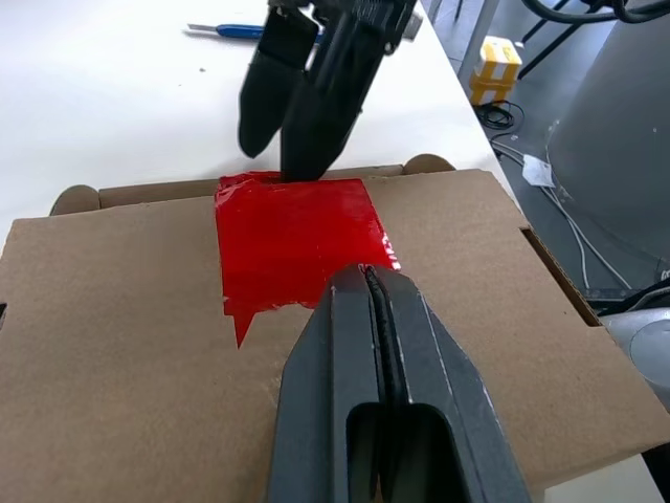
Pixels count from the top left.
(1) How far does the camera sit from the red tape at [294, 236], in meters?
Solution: 0.126 m
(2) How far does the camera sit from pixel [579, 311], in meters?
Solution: 0.116 m
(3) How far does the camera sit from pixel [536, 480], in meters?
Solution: 0.085 m
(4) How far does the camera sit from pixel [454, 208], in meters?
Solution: 0.141 m
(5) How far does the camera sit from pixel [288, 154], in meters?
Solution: 0.162 m
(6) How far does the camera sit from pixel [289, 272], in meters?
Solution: 0.117 m
